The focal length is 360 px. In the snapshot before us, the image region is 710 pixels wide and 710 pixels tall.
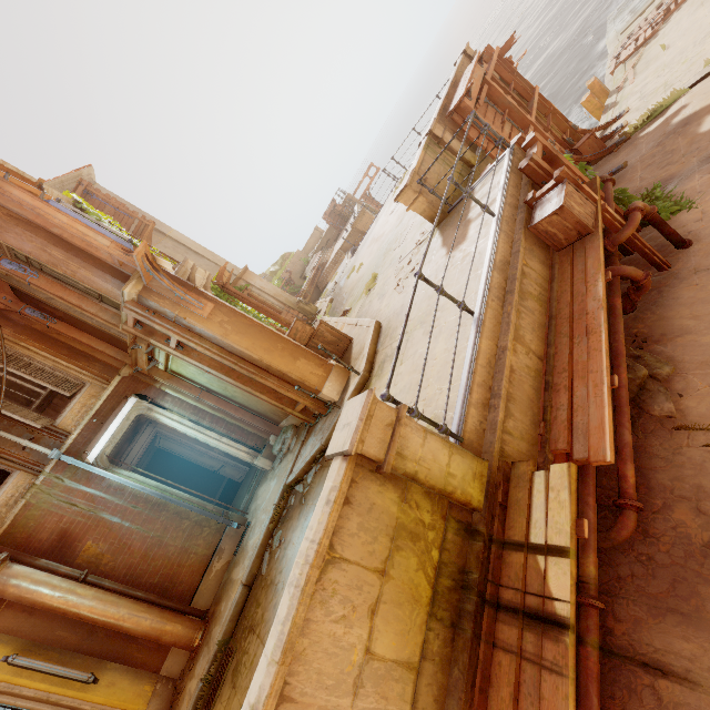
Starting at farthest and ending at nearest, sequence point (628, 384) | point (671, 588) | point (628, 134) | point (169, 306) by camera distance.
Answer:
point (628, 134), point (169, 306), point (628, 384), point (671, 588)

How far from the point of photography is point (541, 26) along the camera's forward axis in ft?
133

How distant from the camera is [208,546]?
848 cm

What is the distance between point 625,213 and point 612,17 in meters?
29.1

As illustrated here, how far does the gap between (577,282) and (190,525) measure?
934 cm

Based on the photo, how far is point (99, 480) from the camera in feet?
26.2

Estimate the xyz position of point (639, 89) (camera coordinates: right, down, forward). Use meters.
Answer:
(9.78, -9.13, 12.20)

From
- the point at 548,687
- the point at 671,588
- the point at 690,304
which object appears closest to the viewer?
the point at 548,687

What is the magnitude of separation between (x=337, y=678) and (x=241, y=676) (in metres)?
4.20

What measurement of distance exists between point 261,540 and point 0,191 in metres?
7.50

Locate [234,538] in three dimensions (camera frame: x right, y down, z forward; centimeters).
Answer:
(-300, 457, 884)

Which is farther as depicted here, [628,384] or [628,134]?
[628,134]

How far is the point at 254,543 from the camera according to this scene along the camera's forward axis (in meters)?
7.61

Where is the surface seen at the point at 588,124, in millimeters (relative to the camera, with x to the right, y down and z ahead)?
(13136, -12948, 19969)

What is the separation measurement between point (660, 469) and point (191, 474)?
16434mm

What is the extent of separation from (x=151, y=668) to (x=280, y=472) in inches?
177

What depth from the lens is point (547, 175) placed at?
19.5 ft

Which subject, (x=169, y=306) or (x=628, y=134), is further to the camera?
(x=628, y=134)

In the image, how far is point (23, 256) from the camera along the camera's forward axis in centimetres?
805

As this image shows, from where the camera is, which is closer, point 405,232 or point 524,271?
point 524,271

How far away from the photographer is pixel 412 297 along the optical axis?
411 centimetres

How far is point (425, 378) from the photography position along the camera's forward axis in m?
5.00

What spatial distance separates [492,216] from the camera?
582 cm
